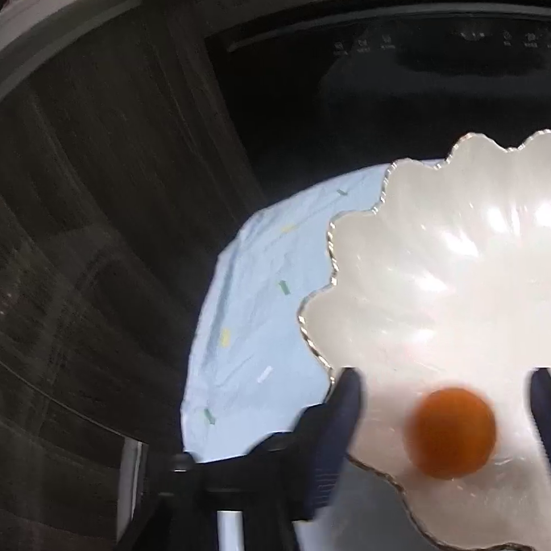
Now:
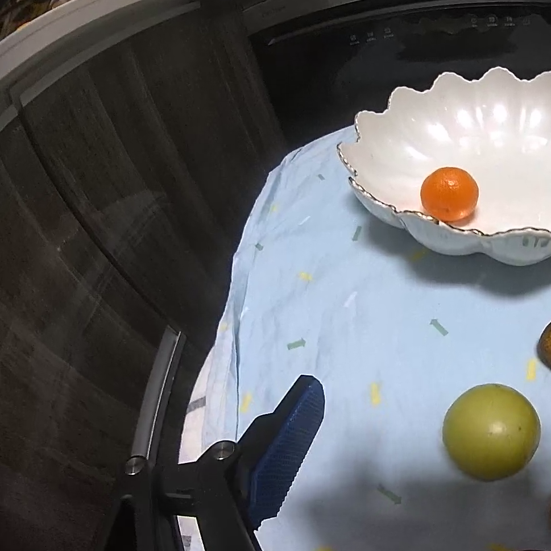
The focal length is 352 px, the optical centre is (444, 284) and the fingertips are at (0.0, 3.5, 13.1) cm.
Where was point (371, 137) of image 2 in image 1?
[356, 250]
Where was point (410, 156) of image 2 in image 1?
[415, 284]
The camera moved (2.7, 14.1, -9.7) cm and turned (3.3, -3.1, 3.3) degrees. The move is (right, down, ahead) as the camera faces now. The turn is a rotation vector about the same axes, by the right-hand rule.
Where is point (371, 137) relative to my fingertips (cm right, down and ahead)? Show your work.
In image 1: (356, 250)
Lens distortion: too large to triangulate
Depth ≈ 30.5 cm
Right of the camera ≈ -6.9 cm
Down from the camera ≈ -13.8 cm
From the fingertips = (right, down, depth) − fingertips = (-6.9, -13.8, 30.5) − (0.0, 3.5, 13.1) = (-6.9, -17.3, 17.4) cm
Would closing now pinch that exact spot? no
